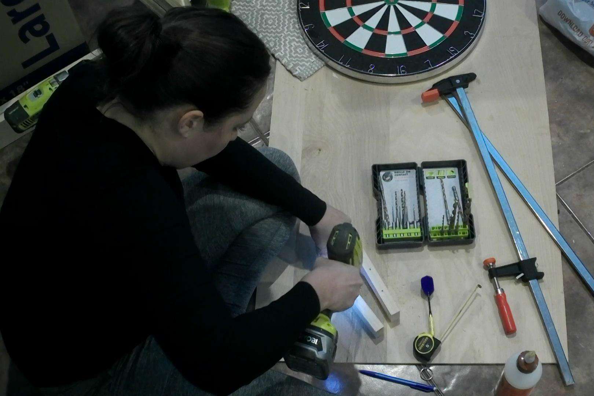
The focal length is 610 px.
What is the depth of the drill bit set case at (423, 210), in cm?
179.5
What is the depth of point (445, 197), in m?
1.800
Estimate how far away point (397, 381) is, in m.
1.642
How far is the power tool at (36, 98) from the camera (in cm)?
204.3
